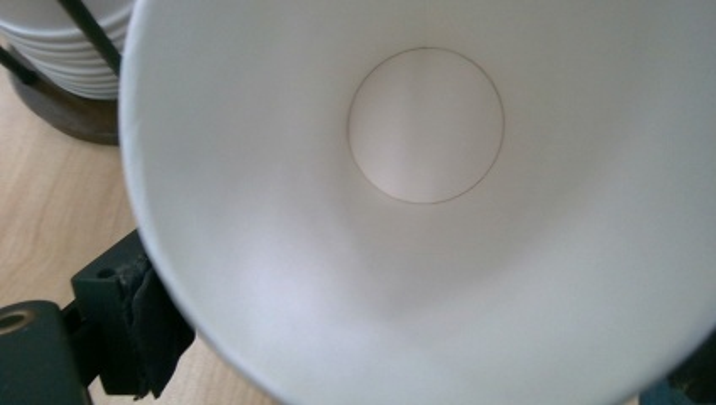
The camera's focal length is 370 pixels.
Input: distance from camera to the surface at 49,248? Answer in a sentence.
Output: The z-distance from the camera to the surface at 49,248 is 17.3 cm.
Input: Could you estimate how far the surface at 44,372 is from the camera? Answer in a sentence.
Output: In this image, the depth of the surface at 44,372 is roughly 4.7 cm.
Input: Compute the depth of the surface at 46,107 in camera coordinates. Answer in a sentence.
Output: The camera sees the surface at 46,107 at a depth of 18.3 cm.
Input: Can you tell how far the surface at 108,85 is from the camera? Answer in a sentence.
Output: The camera depth at the surface at 108,85 is 17.5 cm.
